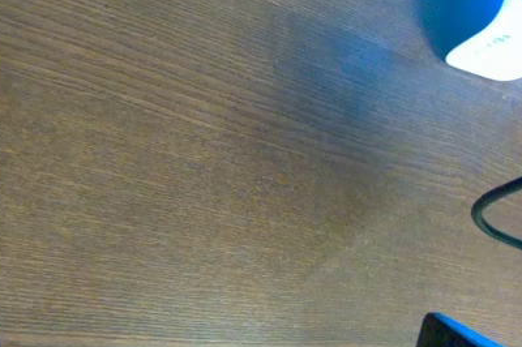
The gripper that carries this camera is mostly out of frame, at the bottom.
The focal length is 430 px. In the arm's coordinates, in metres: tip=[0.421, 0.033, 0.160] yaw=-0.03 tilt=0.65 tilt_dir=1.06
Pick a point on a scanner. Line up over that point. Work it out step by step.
Scanner: pixel (504, 13)
Where the gripper would land: (114, 274)
Offset right in the image ≈ 0.267 m
Offset up in the image ≈ 0.188 m
Image right, in the arm's axes = (cos(yaw), sin(yaw)) = (cos(-0.03), sin(-0.03)) = (1.000, -0.030)
Image up, in the arm's axes = (-sin(yaw), cos(yaw)) = (0.030, 1.000)
Move = offset right × image right + offset up × image up = 0.267 × (1.000, -0.030) + 0.188 × (0.030, 1.000) = (0.273, 0.180) m
Goal = tip + move = (0.421, 0.033) + (0.273, 0.180) = (0.694, 0.213) m
Length of the move = √(0.273² + 0.180²) = 0.327 m
Lined up before the move (within 0.02 m)? 0.327 ≥ 0.02, so no
